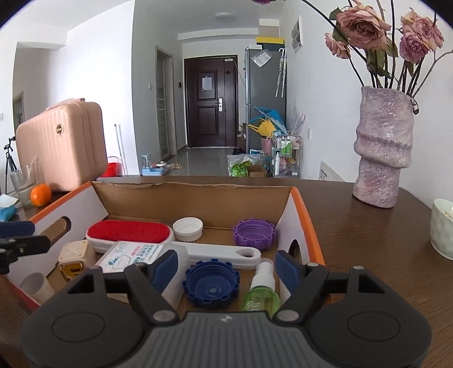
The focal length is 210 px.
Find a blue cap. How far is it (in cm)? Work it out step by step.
Position in the image: (211, 284)
Edge pixels: (182, 283), (239, 283)
Size in the image = 239 - 182 = 57 px
Real size: about 5.1 cm
Depth = focal length * real size / size in the image = 210 * 5.1 / 57 = 18.8 cm
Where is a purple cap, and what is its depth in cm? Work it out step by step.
Position in the image: (255, 233)
Edge pixels: (232, 228), (276, 238)
Size in the image = sqrt((276 - 232)^2 + (238 - 228)^2) = 45 px
Real size: about 5.5 cm
Depth = focal length * real size / size in the image = 210 * 5.5 / 45 = 25.7 cm
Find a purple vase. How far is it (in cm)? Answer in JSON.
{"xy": [382, 156], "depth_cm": 30.7}
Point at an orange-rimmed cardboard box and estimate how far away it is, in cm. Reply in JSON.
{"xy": [309, 224], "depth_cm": 17.8}
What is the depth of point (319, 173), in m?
1.308
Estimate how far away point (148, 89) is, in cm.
263.9
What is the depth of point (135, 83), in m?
2.250
